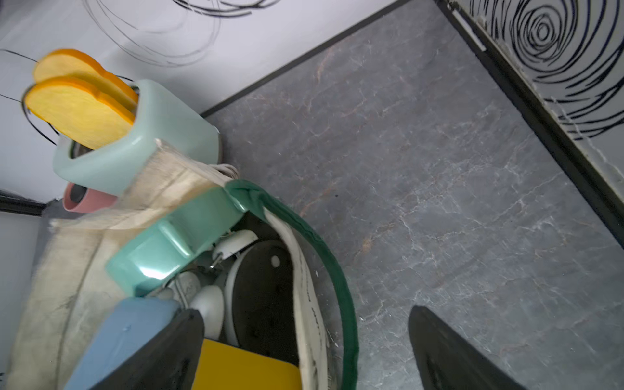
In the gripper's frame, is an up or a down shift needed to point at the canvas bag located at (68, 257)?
For pointing at the canvas bag located at (68, 257), the required vertical shift in the gripper's own frame is down.
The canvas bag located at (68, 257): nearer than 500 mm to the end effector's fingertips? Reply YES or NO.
YES.
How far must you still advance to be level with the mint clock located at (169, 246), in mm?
68 mm or so.
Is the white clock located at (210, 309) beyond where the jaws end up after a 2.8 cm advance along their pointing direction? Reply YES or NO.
YES.
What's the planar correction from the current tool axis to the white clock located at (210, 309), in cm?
To line the gripper up with the white clock located at (210, 309) in its own frame, it should move 7.6 cm left and 6.4 cm down.
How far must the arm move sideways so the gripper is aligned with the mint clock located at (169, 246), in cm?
About 10.4 cm left.
